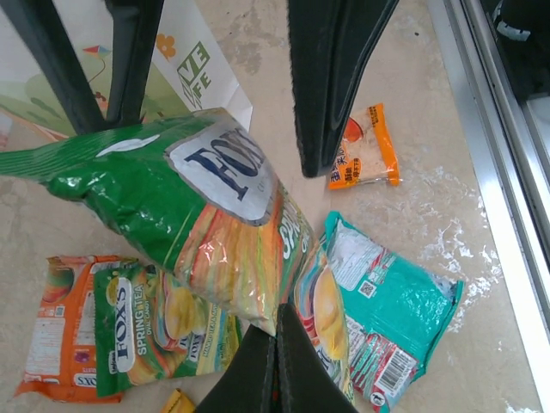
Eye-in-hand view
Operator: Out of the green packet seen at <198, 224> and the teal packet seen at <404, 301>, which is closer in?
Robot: the green packet
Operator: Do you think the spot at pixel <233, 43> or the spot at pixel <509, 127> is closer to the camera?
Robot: the spot at pixel <509, 127>
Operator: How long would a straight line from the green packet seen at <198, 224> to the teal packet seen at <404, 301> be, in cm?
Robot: 26.5cm
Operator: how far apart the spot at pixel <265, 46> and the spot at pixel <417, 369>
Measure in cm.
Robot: 44.2cm
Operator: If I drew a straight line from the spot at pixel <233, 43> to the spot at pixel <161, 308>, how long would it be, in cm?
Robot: 38.9cm
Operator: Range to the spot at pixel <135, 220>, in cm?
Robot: 6.7cm
